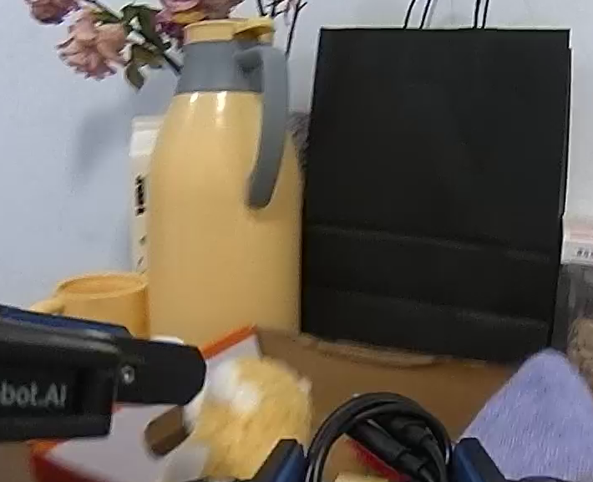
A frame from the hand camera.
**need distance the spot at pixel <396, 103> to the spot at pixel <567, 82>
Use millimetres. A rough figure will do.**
About 165mm.

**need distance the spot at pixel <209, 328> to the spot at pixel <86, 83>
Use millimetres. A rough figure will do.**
About 557mm.

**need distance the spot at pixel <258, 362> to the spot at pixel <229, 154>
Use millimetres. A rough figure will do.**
About 250mm.

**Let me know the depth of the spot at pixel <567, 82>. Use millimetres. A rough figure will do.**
That's 484mm.

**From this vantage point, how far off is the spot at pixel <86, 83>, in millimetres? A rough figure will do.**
About 897mm from the camera.

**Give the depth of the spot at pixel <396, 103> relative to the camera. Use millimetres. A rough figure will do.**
Looks like 579mm.

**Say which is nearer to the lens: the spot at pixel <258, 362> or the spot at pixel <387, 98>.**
The spot at pixel <258, 362> is nearer.

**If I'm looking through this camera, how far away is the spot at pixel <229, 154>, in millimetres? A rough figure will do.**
It's about 498mm away.

